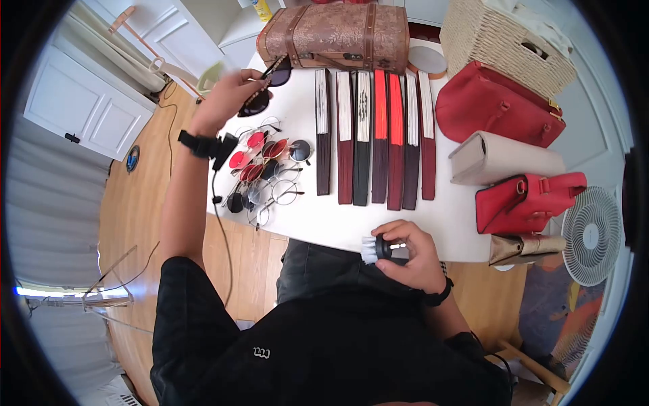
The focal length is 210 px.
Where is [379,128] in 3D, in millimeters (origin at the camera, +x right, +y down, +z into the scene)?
(120, -149, 403)

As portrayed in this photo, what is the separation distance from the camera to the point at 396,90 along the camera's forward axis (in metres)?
0.401

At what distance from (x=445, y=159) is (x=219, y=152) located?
0.446 metres

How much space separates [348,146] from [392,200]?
0.140 metres

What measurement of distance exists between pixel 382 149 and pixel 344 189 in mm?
113

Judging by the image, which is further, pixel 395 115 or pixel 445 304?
pixel 395 115

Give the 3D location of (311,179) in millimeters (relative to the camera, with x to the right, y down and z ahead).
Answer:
(-23, -43, 433)

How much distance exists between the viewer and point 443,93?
0.347 metres

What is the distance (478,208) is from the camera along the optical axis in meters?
0.342

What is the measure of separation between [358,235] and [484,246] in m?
0.281

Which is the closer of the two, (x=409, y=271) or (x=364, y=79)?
(x=409, y=271)

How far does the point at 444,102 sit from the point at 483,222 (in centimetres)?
26.2

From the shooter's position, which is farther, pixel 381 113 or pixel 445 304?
pixel 381 113

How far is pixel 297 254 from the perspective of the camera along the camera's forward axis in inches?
21.03

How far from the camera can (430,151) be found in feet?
1.245

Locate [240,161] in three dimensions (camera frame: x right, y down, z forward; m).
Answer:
(-0.191, -0.091, 0.454)

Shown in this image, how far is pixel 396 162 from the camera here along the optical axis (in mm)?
387

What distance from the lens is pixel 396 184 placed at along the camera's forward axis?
0.381 meters

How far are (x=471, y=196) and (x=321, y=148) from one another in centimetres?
33.8

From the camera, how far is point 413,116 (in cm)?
39.2

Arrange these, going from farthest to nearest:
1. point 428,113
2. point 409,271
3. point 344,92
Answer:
point 344,92
point 428,113
point 409,271

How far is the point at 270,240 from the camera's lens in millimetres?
1188

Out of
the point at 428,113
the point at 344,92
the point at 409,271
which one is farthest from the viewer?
the point at 344,92
